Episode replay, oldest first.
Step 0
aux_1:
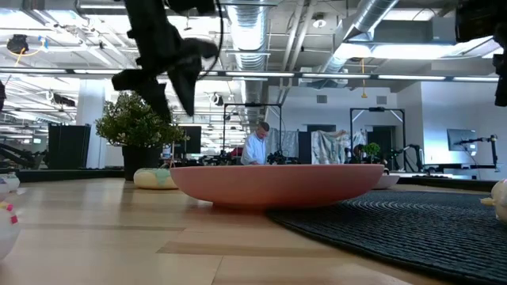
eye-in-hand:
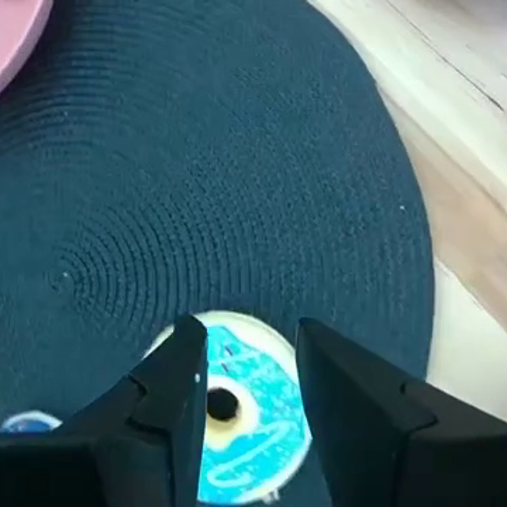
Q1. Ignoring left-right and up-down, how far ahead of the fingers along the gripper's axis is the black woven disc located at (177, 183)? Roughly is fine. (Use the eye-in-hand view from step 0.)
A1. The axial distance from the jaws to the black woven disc located at (177, 183) is 5in.

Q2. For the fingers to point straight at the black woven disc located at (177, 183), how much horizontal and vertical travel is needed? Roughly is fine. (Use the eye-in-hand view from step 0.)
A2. To aim the arm at the black woven disc located at (177, 183), jog it 1in left and 0in up.

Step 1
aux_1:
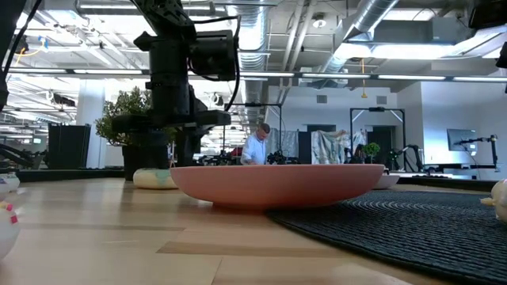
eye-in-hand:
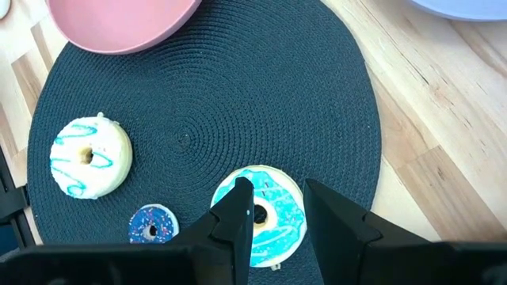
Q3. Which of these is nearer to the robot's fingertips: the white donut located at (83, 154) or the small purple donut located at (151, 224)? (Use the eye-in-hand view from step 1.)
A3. Measured against the white donut located at (83, 154) and the small purple donut located at (151, 224), the gripper tips sit closer to the small purple donut.

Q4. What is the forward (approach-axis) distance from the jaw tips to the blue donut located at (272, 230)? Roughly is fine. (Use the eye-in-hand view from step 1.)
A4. The approach depth from the fingertips to the blue donut located at (272, 230) is about 3in.

